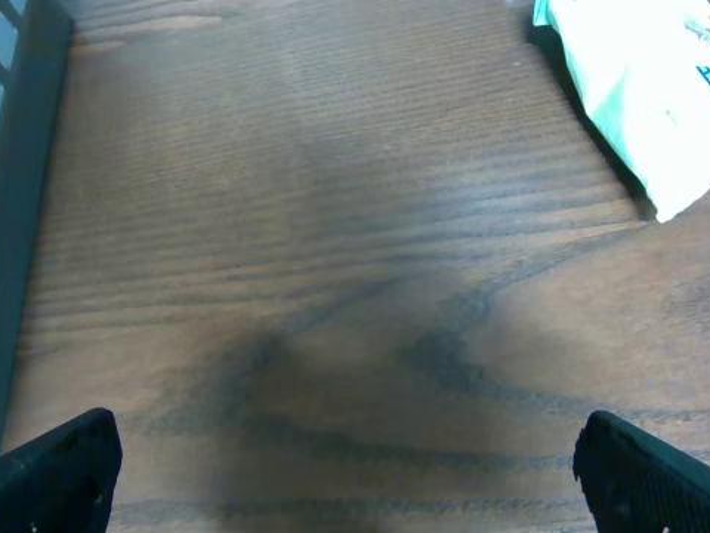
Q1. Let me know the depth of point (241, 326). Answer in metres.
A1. Estimated at 0.201 metres.

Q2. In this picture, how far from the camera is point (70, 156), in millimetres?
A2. Somewhere near 250 millimetres.

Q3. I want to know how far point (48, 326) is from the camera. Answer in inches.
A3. It's 8.4 inches away.

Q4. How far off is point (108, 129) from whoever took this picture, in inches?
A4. It's roughly 10.0 inches from the lens.

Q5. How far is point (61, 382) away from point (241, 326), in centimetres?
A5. Straight line: 8.2 centimetres.

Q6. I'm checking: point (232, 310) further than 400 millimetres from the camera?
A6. No

